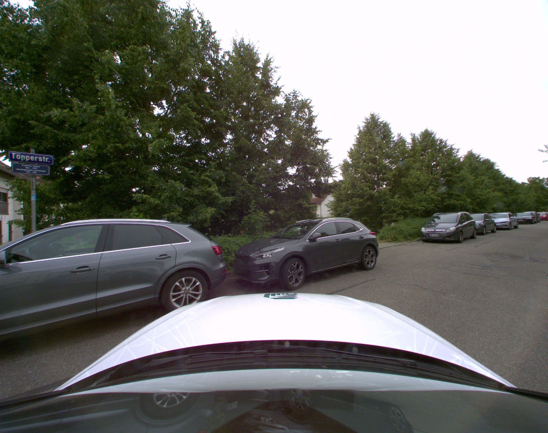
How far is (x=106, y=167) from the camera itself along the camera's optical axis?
552cm

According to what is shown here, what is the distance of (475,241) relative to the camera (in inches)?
414

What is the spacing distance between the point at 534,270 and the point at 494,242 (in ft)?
19.4

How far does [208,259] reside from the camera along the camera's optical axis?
362 cm

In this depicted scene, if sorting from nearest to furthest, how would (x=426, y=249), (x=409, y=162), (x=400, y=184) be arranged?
(x=426, y=249) < (x=400, y=184) < (x=409, y=162)

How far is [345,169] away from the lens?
18291mm

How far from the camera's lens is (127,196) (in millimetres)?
7651

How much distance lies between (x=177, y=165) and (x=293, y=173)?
5.86 metres

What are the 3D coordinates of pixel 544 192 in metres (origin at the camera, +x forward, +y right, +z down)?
(60.02, 77.91, -6.57)

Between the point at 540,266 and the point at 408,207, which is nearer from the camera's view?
the point at 540,266

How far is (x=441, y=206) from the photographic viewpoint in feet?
65.8

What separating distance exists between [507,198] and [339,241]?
5000 centimetres

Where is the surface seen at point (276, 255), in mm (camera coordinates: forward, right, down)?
(4180, -39, 816)

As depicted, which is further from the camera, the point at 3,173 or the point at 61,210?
the point at 3,173

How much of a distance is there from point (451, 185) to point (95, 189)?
2747cm

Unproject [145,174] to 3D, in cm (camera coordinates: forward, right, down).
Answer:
(578, -373, -112)

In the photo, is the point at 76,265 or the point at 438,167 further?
the point at 438,167

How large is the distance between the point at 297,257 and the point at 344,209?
14276 millimetres

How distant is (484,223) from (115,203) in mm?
20654

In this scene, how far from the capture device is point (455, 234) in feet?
33.8

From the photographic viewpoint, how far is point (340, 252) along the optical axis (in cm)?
499

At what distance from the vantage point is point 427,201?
56.0 ft

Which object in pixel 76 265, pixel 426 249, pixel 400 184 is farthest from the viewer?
pixel 400 184
